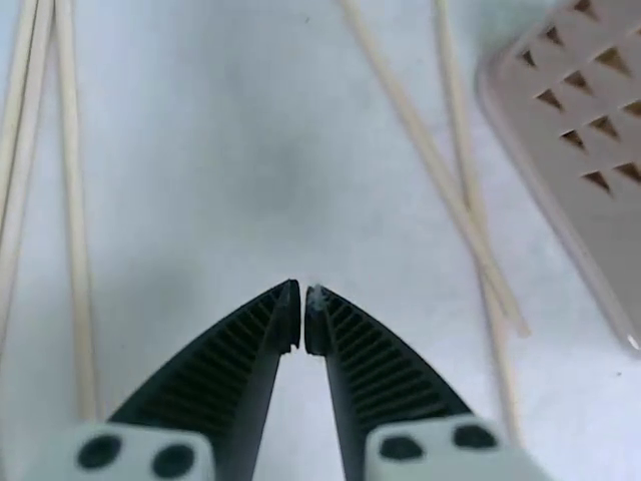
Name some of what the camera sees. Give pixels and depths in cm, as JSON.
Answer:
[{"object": "basket wall", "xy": [571, 150], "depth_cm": 14.3}]

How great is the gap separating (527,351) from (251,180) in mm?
130

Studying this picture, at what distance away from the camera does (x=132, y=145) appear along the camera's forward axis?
184 mm

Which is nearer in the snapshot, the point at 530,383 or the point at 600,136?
the point at 600,136

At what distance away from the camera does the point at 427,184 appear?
18.7cm

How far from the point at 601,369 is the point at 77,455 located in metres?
0.190

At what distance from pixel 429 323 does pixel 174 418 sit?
122 mm

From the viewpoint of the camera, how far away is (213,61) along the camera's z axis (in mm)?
189

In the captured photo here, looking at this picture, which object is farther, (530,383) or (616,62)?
(530,383)

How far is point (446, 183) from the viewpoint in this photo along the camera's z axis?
186 mm

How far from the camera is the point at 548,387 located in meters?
0.182

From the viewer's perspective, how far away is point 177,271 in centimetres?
18.0

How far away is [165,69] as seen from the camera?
18.8cm

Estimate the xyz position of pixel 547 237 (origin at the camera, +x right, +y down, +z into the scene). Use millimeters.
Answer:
(93, 2, 183)

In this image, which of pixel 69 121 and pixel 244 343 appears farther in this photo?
pixel 69 121

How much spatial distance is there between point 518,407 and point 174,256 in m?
0.149

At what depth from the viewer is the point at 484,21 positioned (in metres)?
0.196

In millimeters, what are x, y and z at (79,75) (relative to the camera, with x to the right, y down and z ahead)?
(-96, -65, 187)
